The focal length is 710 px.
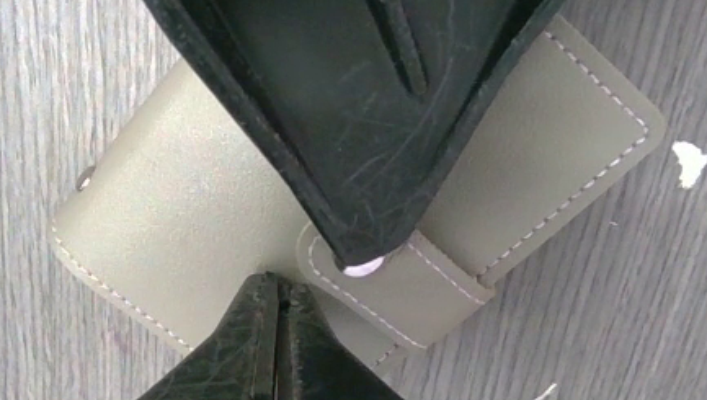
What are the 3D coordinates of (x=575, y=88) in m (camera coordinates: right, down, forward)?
(0.039, -0.020, 0.130)

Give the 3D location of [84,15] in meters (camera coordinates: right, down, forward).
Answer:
(-0.058, -0.040, 0.149)

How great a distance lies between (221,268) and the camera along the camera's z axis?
14.2cm

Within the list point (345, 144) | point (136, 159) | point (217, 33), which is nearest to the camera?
point (217, 33)

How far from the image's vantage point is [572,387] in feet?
0.58

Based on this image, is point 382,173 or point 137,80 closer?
point 382,173

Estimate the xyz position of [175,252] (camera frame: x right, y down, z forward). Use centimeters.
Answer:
(-3.7, 1.1, 14.2)

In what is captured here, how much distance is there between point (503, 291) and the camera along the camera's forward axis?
16.7 cm

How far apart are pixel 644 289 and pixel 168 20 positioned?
0.13 metres

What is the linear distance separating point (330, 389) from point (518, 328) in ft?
0.31

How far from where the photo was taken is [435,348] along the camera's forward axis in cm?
17.4

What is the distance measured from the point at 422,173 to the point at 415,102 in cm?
1.5

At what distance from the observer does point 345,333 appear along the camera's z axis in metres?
0.15

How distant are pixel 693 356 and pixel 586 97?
77mm

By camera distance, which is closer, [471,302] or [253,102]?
[253,102]

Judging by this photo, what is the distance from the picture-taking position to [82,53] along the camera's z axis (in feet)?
0.50

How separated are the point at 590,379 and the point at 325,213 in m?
0.10

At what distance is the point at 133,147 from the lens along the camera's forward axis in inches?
5.40

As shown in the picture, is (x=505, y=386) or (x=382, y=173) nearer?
(x=382, y=173)

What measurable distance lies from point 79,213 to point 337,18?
0.08 m

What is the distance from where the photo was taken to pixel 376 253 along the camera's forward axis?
4.92 inches

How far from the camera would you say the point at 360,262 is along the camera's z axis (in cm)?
12.5

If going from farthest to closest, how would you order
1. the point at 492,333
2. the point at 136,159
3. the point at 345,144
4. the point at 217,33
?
1. the point at 492,333
2. the point at 136,159
3. the point at 345,144
4. the point at 217,33
